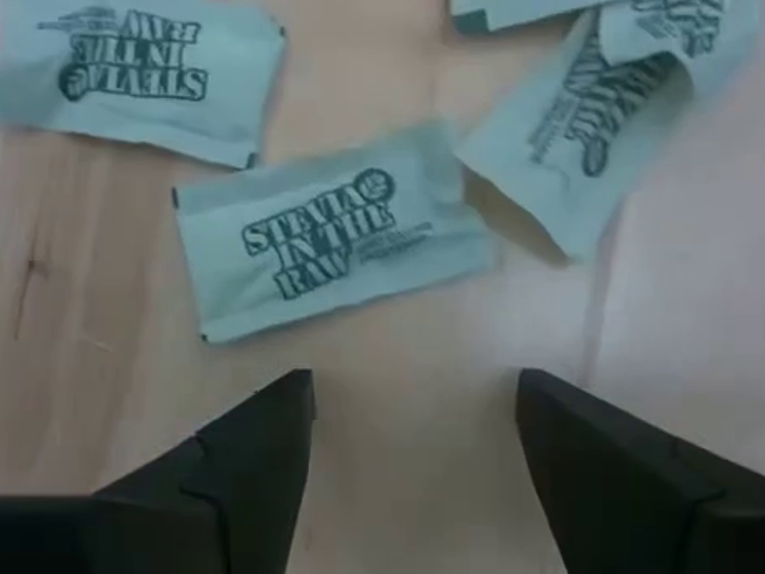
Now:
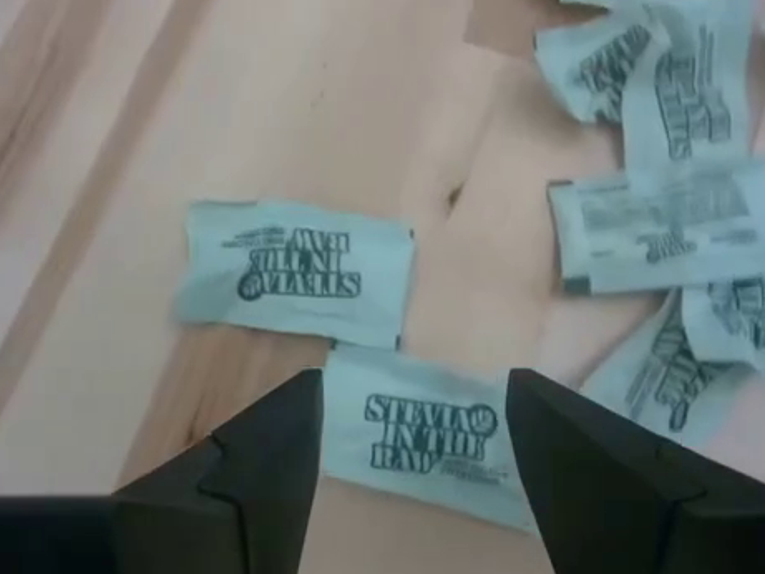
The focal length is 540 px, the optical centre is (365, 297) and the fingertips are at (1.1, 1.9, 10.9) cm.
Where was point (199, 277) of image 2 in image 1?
[8, 64]
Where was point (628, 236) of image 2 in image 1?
out of view
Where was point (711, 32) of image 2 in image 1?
out of view
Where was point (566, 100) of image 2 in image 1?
out of view
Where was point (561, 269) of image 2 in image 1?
[451, 5]
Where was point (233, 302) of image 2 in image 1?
[55, 102]
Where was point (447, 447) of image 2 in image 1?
[351, 233]
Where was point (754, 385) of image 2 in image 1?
[691, 114]
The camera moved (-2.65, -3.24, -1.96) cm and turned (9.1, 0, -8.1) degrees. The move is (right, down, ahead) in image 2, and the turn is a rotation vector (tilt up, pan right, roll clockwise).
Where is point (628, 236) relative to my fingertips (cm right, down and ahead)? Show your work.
Match in image 1: out of view, so can't triangulate
Estimated depth: about 14.1 cm
Right of the camera = (x - centre x) * depth / focal length = (628 - 365) * 14.1 / 540 = 6.9 cm
Down from the camera = (y - centre y) * depth / focal length = (236 - 297) * 14.1 / 540 = -1.6 cm
From the fingertips = (right, down, depth) - fingertips = (6.9, -1.6, 14.1) - (1.1, 1.9, 10.9) = (5.8, -3.5, 3.2) cm
If I closed now, would that point be between the fingertips? no
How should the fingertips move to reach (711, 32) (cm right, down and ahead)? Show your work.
Match in image 1: out of view, so can't triangulate
Estimated depth: about 15.0 cm
Right of the camera: about 9.7 cm
Down from the camera: about -7.5 cm
From the fingertips = (right, down, depth) - fingertips = (9.7, -7.5, 15.0) - (1.1, 1.9, 10.9) = (8.6, -9.4, 4.1) cm
If I closed now, would that point be between the fingertips? no
